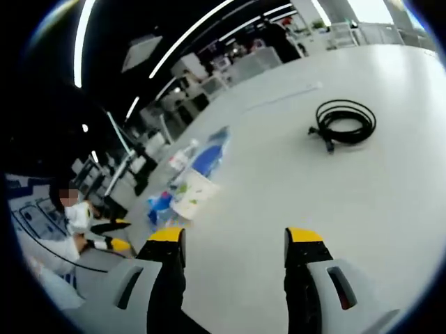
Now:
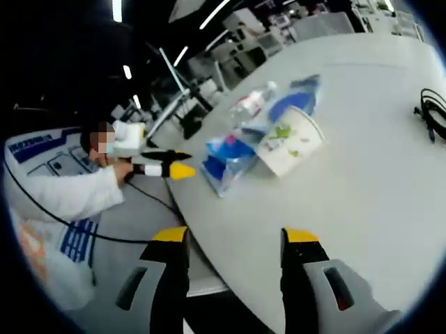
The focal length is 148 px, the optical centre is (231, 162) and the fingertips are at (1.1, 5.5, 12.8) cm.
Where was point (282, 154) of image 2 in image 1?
[185, 203]
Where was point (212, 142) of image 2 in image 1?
[152, 199]
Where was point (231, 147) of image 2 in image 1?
[165, 201]
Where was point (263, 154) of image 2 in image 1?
[173, 205]
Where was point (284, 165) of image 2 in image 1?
[190, 211]
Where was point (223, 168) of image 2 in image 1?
[156, 219]
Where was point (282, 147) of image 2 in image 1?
[184, 199]
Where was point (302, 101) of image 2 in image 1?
[212, 155]
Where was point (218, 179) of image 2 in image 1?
[156, 227]
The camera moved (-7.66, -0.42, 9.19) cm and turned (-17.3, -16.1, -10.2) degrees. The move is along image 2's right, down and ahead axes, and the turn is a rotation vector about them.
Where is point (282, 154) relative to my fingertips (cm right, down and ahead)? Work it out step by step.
In image 1: (185, 203)
Lens distortion: too large to triangulate
Estimated depth ≈ 17.3 cm
Right of the camera ≈ 6.2 cm
Down from the camera ≈ -1.0 cm
Offset = (right, down, depth) − fingertips = (6.2, -1.0, 17.3) − (1.1, 5.5, 12.8) = (5.1, -6.5, 4.5) cm
Between the fingers? no
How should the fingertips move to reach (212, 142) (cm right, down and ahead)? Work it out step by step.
In image 1: (152, 199)
Lens distortion: too large to triangulate
Estimated depth ≈ 34.6 cm
Right of the camera = (x − centre x) × depth ÷ focal length = (212 − 231) × 34.6 ÷ 148 = -4.4 cm
Down from the camera = (y − centre y) × depth ÷ focal length = (142 − 162) × 34.6 ÷ 148 = -4.7 cm
Offset = (right, down, depth) − fingertips = (-4.4, -4.7, 34.6) − (1.1, 5.5, 12.8) = (-5.5, -10.2, 21.8) cm
Between the fingers? no
